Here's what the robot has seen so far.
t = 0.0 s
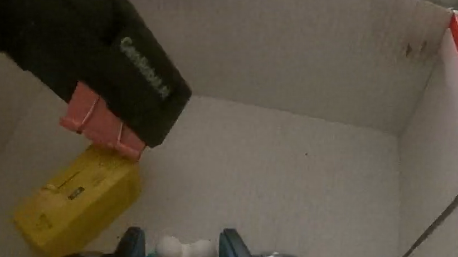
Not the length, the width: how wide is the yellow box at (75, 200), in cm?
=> 4.1 cm
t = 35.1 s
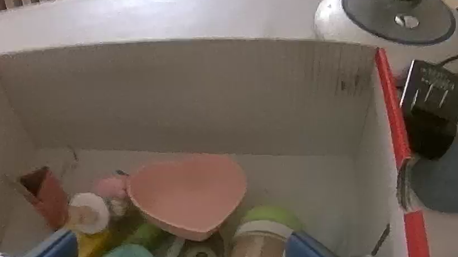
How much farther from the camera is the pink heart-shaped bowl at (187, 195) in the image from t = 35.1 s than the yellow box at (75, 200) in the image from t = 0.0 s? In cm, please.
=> 4.4 cm
